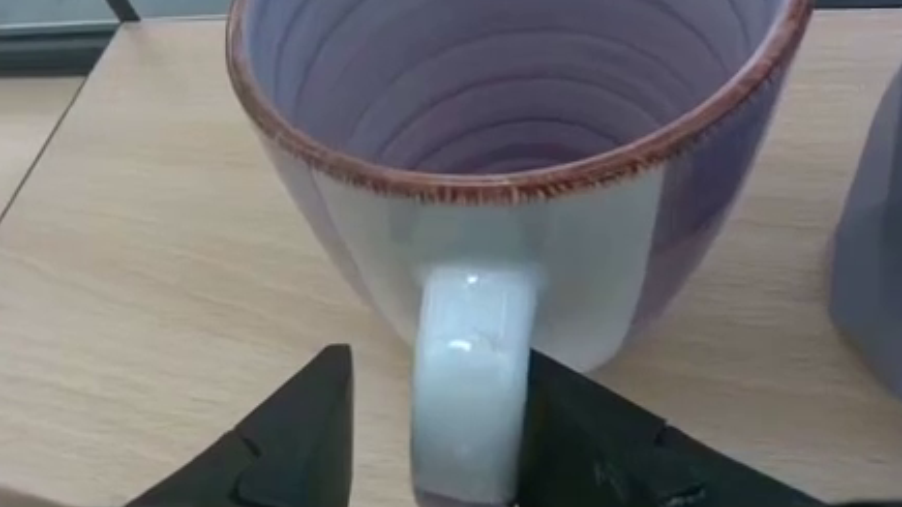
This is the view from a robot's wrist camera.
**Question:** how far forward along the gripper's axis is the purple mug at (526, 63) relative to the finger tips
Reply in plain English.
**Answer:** The forward offset of the purple mug at (526, 63) from the gripper's fingertips along the approach axis is 56 millimetres.

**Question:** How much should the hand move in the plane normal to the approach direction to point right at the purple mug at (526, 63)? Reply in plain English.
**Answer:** The sideways and vertical offset from the gripper's axis to the purple mug at (526, 63) is 25 millimetres right and 43 millimetres up.

